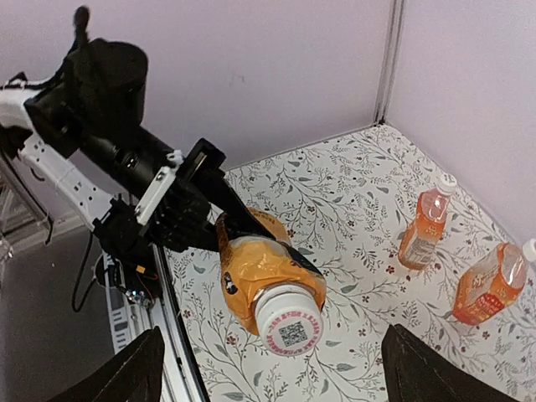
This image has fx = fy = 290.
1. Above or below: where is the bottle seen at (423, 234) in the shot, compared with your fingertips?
Above.
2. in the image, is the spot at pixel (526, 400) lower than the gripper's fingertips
Yes.
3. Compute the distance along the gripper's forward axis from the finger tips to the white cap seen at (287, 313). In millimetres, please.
20
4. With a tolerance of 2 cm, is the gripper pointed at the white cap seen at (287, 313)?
Yes.
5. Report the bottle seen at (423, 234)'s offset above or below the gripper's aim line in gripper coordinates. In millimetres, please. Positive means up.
-130
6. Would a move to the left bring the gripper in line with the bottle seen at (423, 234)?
No.
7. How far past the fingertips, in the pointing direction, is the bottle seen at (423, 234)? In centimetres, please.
27.3
